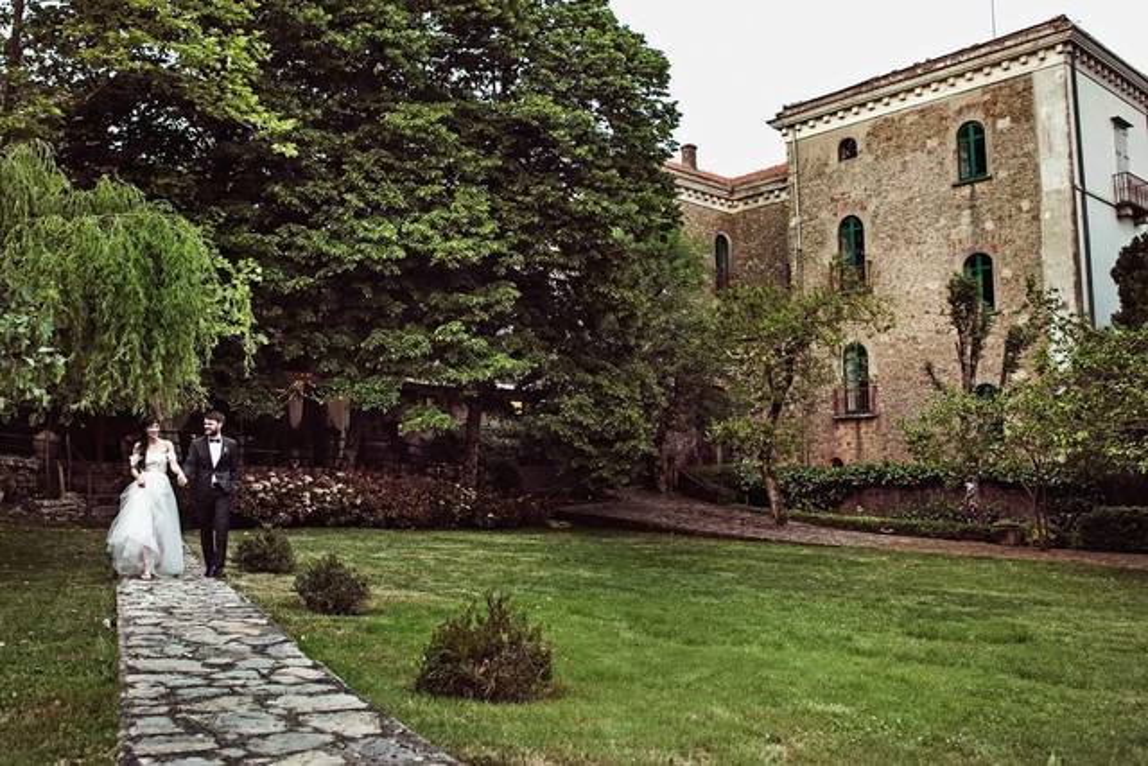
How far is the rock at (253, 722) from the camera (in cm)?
475.0
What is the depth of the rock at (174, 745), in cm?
432.4
